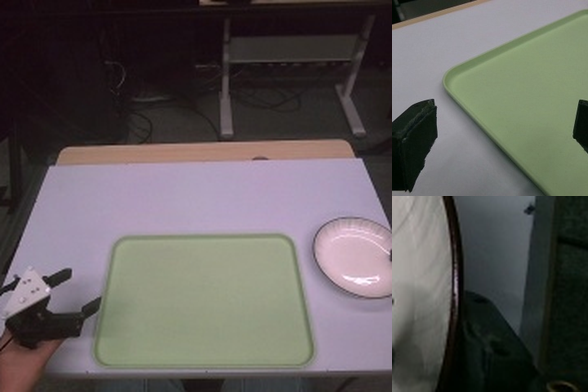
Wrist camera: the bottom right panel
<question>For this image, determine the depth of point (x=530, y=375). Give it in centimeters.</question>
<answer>Close to 7.3cm.</answer>
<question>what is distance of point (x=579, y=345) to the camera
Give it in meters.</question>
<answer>That's 0.722m.</answer>
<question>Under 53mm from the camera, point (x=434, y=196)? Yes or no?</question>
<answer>No</answer>
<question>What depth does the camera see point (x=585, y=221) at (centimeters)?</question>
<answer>The camera is 78.2cm from point (x=585, y=221).</answer>
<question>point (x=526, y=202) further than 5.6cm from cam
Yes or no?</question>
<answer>Yes</answer>
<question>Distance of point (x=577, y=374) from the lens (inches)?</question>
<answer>28.0in from the camera.</answer>
